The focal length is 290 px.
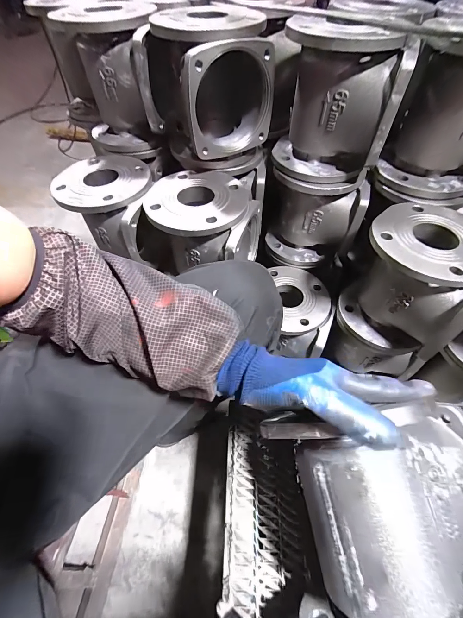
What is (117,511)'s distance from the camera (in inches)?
21.06

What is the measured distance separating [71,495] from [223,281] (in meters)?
0.275

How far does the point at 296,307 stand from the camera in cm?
59.9

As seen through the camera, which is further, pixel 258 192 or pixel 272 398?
pixel 258 192

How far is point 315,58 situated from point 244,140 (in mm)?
154

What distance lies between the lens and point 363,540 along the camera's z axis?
0.798 feet

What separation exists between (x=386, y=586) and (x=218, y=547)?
15.43 inches

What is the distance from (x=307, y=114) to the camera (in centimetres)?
48.6

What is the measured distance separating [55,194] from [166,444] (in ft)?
1.762

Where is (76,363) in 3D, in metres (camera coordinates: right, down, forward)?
(-0.167, 0.059, 0.311)

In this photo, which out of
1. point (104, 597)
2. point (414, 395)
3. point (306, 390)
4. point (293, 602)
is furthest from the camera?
point (104, 597)

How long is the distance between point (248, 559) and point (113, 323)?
13.65 inches

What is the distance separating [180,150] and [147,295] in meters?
0.427

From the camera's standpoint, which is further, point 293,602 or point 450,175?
point 450,175

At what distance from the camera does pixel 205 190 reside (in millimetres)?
510

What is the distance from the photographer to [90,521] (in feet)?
1.820

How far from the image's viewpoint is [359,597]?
23.9 cm

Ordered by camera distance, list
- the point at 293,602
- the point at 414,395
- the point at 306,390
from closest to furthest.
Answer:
1. the point at 306,390
2. the point at 414,395
3. the point at 293,602

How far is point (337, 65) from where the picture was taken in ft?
1.292

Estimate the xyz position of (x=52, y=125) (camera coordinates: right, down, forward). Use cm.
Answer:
(-93.2, -95.1, 149.8)

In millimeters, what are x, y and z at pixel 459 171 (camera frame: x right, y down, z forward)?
(404, -243, 511)

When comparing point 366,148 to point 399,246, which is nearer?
point 399,246

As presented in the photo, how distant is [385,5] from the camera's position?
0.457 metres
